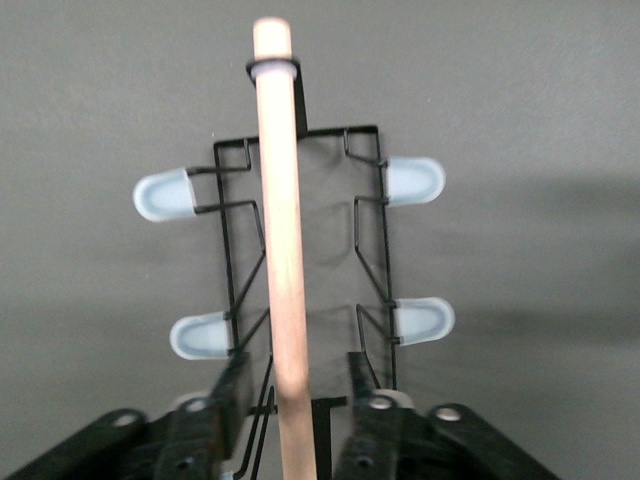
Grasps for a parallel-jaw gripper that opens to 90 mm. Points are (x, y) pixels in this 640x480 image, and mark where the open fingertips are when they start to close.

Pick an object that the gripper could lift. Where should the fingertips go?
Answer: [[397, 221], [407, 149]]

